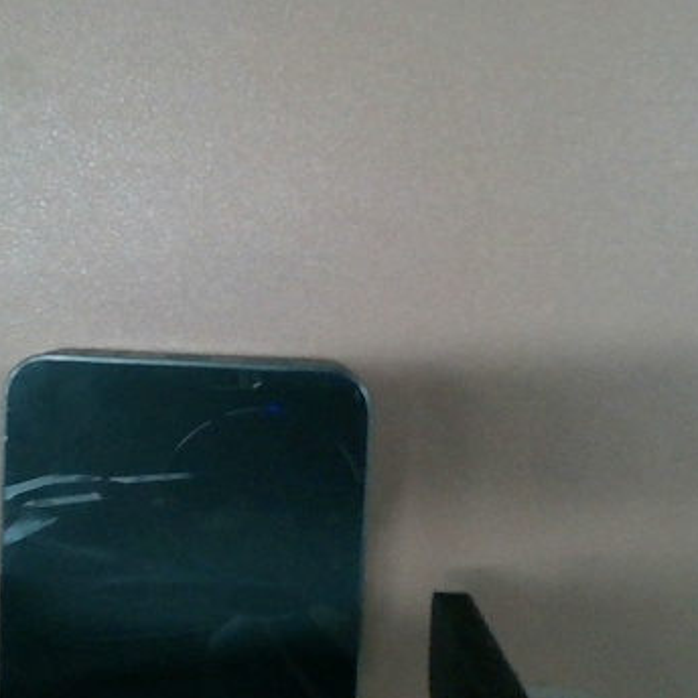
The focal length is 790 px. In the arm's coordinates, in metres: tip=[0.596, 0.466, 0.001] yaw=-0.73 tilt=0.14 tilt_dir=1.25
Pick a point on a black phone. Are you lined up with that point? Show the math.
Black phone: pixel (181, 526)
Going straight down, the gripper lands at: (207, 611)
Error right in the image ≈ -0.004 m
Error up in the image ≈ 0.019 m
Image right, in the arm's axes = (cos(yaw), sin(yaw)) = (cos(-0.73), sin(-0.73)) = (0.745, -0.667)
Image up, in the arm's axes = (-sin(yaw), cos(yaw)) = (0.667, 0.745)
Move = error right · image right + error up · image up = -0.004 · (0.745, -0.667) + 0.019 · (0.667, 0.745) = (0.010, 0.017) m
Target = tip + move = (0.596, 0.466) + (0.010, 0.017) = (0.606, 0.483) m
Distance to move = √(0.010² + 0.017²) = 0.01972 m
Lined up (within 0.02 m)? 0.01972 < 0.02, so yes
